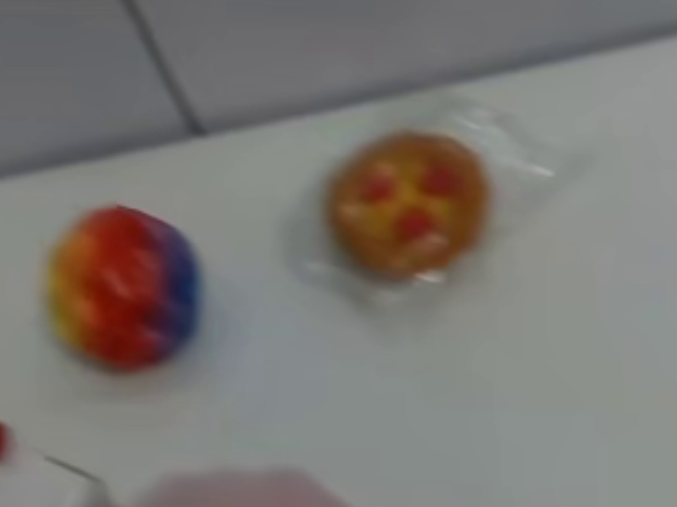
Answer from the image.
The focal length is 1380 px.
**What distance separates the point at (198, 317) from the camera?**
It's about 621 millimetres away.

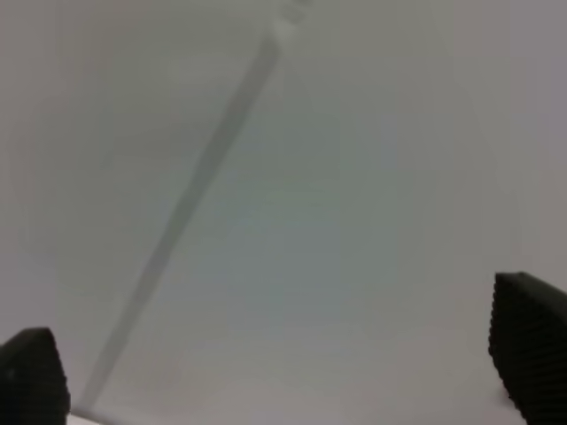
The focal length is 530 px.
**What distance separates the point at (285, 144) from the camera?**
It's about 455 millimetres away.

